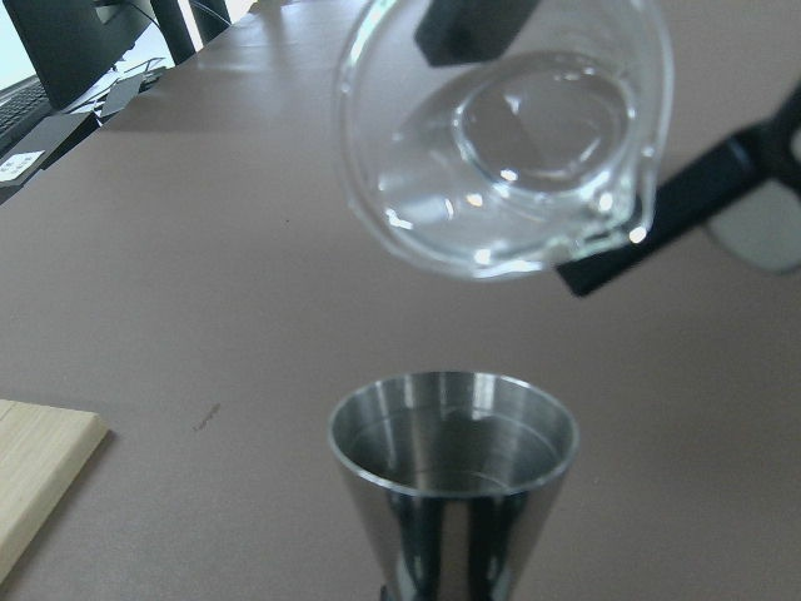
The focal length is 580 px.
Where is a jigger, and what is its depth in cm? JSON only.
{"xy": [452, 483], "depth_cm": 13.7}
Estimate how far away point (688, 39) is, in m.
0.730
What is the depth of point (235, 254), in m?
0.498
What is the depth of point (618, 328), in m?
0.378
